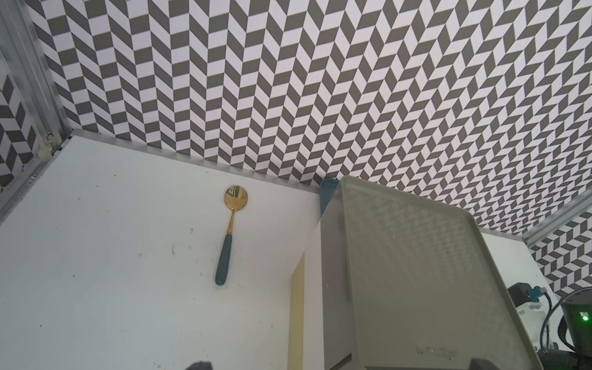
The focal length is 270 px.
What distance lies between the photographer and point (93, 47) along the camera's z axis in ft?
1.50

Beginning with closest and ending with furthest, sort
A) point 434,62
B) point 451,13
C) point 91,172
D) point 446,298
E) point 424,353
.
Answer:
point 424,353, point 446,298, point 451,13, point 434,62, point 91,172

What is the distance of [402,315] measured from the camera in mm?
223

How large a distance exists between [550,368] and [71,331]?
59.4 centimetres

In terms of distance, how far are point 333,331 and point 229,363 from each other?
184mm

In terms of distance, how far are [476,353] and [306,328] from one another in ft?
0.62

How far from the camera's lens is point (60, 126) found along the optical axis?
527mm

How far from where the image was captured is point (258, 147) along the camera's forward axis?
0.57 metres

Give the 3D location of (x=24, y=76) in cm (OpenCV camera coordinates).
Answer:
(-38.6, -14.2, 46.1)

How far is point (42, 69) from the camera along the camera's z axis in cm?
47.3

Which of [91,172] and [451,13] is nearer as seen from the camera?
[451,13]

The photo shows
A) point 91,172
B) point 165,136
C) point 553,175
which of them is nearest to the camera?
point 91,172

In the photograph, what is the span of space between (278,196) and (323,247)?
26.1cm

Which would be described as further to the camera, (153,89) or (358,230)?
(153,89)

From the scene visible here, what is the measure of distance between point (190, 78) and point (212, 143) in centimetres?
12.1

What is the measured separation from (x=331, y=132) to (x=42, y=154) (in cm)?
48.5

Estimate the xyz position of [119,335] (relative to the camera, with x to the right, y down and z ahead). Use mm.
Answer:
(-216, 176, 343)

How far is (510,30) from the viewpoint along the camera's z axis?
42.1 centimetres

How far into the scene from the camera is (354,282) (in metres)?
0.23

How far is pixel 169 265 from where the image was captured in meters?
0.42

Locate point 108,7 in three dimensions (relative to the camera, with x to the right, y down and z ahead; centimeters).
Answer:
(-24.8, -22.0, 42.4)

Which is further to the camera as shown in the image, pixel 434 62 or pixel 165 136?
pixel 165 136

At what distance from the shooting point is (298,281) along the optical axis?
1.324ft
